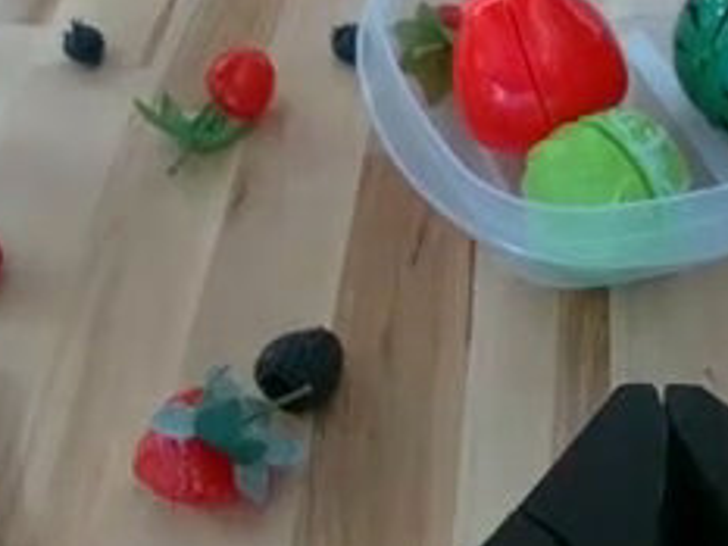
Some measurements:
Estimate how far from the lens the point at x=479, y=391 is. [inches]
12.2 in
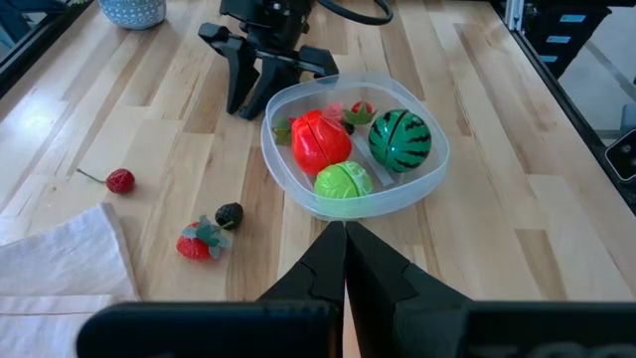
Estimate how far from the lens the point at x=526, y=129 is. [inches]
15.9 in
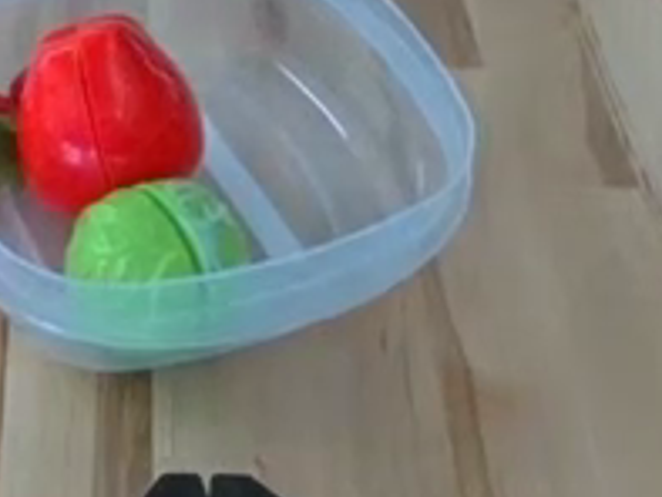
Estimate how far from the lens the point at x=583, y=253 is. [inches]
15.5 in
